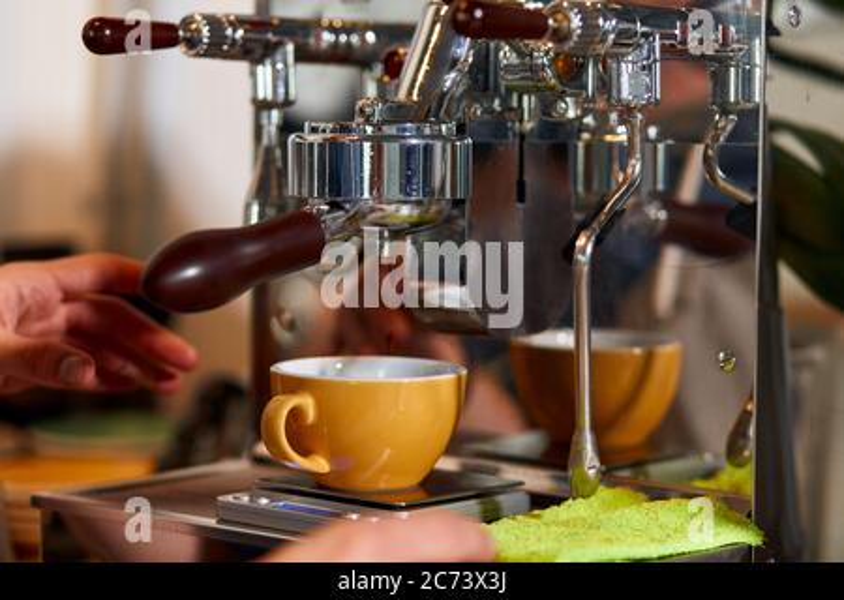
Looking at this photo, what's the depth of the machine lever at 231,261?
Answer: Depth: 1.32 meters.
Sanity check: how long is the digital scale at 391,505 really?
Answer: Probably 0.16 meters.
In the real world, how wide is the machine lever at 231,261?
Answer: About 0.03 meters, judging by the image.
Please estimate the real-world length of the yellow ceramic cup at 362,419, taking its longest visible dimension.
Answer: I'd guess 0.10 meters.
Can you measure the yellow ceramic cup at 362,419 to the digital scale at 391,505?
Answer: 0.05 meters or so.
What's the as-the-crow-flies distance from the metal pipe at 584,366 to the green cloth at 619,529?
Answer: 0.09 meters or so.
